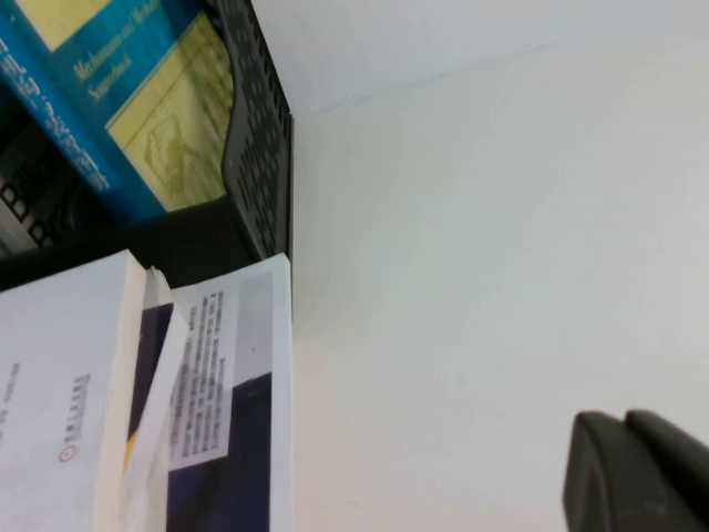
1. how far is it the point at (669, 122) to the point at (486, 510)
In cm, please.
The real-world distance between the point at (669, 122) and the point at (486, 510) is approximately 28.1 centimetres.
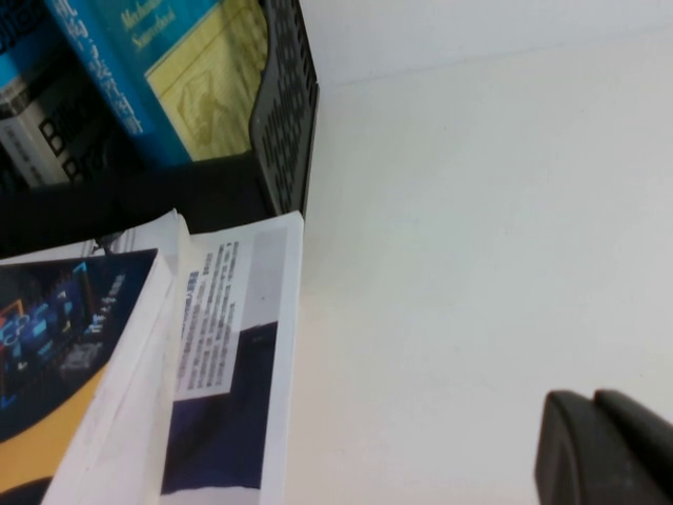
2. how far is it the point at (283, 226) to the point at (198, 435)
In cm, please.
The real-world distance between the point at (283, 226) and the point at (198, 435) is approximately 12.9 centimetres.
